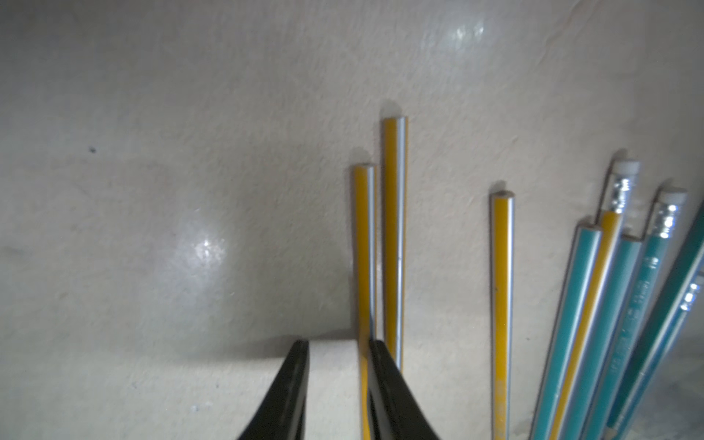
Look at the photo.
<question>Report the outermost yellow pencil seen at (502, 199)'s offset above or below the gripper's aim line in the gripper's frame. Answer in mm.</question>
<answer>up: 53</answer>
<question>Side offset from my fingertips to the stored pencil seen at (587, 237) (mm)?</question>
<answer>right: 102</answer>
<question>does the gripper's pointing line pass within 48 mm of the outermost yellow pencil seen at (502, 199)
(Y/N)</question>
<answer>N</answer>
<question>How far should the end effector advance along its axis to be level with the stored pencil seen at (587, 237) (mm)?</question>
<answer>25</answer>
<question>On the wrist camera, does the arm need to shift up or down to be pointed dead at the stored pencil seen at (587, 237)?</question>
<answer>up</answer>
